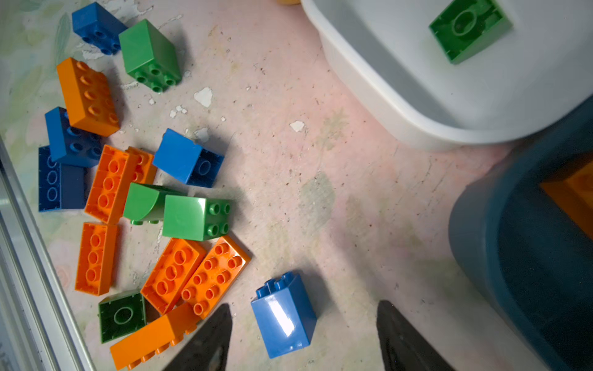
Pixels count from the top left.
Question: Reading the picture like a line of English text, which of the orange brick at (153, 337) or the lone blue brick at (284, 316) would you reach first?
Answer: the orange brick

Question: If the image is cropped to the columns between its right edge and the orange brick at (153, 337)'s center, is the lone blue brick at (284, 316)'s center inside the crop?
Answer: yes

